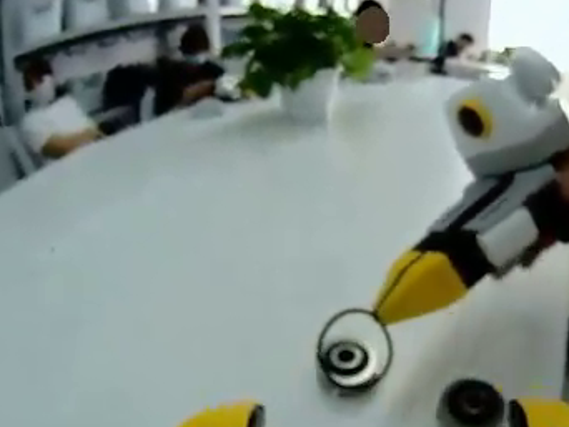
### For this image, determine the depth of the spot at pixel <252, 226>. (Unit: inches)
16.5 in.

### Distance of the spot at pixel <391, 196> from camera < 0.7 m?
Yes.

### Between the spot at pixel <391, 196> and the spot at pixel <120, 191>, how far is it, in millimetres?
458 mm.

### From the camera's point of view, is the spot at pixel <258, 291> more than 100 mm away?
Yes.

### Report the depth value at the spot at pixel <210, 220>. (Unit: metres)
0.447 m.

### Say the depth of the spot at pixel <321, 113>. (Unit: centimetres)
84.4 cm.

